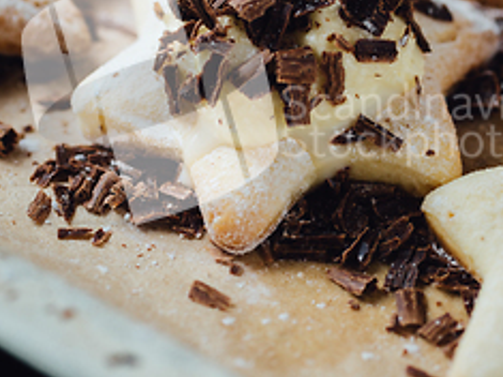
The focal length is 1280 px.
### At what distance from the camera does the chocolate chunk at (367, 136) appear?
Around 0.197 meters.

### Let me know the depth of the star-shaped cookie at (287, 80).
Estimated at 0.191 meters.

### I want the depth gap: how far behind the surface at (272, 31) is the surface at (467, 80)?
Estimated 0.029 meters.

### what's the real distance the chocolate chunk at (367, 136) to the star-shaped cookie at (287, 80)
roughly 0.016 meters

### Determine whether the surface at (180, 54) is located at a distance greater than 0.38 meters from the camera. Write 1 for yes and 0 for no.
0

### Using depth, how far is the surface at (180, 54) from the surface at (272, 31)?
About 0.015 meters.

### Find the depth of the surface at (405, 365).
Its depth is about 0.181 meters.

